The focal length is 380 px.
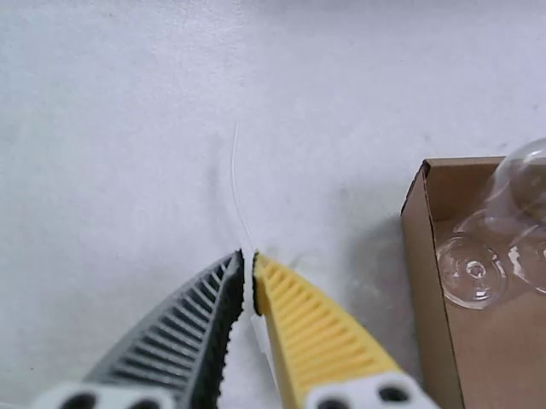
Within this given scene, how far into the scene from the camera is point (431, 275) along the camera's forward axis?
16.6 cm

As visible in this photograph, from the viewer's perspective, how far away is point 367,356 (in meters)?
0.084

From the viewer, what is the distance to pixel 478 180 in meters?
0.179

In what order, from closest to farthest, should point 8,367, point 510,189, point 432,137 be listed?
point 510,189 < point 8,367 < point 432,137

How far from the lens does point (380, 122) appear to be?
24.0 centimetres

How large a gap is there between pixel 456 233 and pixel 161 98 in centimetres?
19.7

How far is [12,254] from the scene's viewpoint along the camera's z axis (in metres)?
0.206

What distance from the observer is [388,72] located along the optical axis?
259 mm

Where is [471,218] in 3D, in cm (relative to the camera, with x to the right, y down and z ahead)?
(10.3, 0.7, 20.2)

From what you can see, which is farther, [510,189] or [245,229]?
[245,229]

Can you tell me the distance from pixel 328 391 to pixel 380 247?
0.135 m

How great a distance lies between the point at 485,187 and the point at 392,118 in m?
0.078

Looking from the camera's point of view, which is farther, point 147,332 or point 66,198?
point 66,198

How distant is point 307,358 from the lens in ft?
0.280

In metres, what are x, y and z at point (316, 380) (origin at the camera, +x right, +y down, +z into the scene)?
(0.009, 0.036, 0.079)

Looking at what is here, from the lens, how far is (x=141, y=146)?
236 mm

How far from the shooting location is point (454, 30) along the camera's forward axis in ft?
0.905

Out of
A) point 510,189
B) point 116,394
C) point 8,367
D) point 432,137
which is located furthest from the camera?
point 432,137

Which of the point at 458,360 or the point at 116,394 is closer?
the point at 116,394

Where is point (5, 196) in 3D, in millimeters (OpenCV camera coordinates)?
(-155, -5, 223)

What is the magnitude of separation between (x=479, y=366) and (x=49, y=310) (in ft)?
0.683

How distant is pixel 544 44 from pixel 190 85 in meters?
0.249

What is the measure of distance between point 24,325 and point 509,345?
23.4 cm
